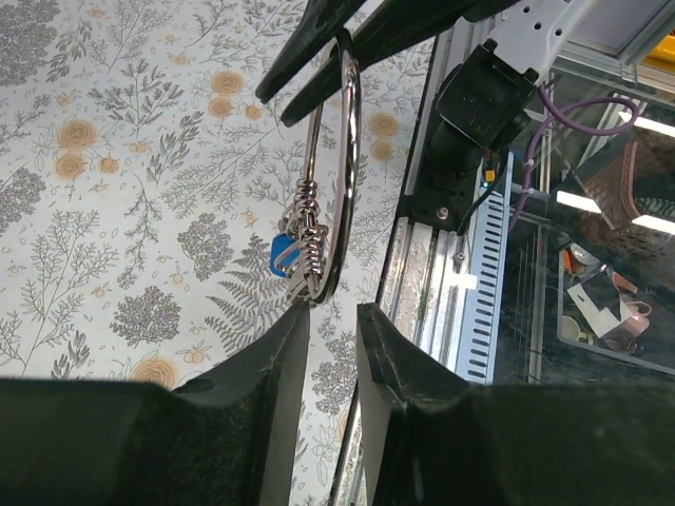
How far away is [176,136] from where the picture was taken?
0.469 m

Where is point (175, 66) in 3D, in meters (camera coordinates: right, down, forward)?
(-0.205, -0.239, 0.507)

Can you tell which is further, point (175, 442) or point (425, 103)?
point (425, 103)

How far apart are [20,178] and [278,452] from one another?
1.614 feet

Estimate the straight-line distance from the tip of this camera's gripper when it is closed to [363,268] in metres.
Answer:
0.292

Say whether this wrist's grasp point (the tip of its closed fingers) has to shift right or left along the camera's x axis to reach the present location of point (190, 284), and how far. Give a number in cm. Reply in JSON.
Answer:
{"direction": "left", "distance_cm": 14.5}

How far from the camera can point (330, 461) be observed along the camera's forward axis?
36.3cm

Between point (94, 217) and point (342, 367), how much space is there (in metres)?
0.295

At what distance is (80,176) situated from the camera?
433mm

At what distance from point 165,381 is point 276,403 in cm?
35.0

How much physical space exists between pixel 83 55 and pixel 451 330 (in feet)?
1.773

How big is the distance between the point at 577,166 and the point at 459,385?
1.865 ft

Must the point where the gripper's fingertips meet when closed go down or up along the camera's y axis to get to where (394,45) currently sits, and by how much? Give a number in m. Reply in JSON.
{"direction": "up", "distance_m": 0.074}

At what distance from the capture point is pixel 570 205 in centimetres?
51.2

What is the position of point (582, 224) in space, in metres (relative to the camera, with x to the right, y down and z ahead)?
(0.301, -0.043, 0.504)

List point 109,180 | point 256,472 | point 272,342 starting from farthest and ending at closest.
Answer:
point 109,180
point 272,342
point 256,472

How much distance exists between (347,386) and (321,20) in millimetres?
341

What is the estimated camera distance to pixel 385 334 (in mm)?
107

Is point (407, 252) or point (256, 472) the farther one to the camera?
point (407, 252)

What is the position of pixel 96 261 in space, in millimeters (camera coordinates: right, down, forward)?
(-240, 3, 401)

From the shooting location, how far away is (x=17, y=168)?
1.398 ft

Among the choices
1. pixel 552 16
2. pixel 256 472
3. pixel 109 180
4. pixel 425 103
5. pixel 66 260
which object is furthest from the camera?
pixel 425 103

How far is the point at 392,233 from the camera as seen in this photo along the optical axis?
0.470m

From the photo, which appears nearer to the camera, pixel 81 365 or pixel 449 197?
pixel 81 365

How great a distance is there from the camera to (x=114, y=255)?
0.406 meters

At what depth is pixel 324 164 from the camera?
0.483 metres

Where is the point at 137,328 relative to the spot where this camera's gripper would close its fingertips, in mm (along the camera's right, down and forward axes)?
(-186, 47, 234)
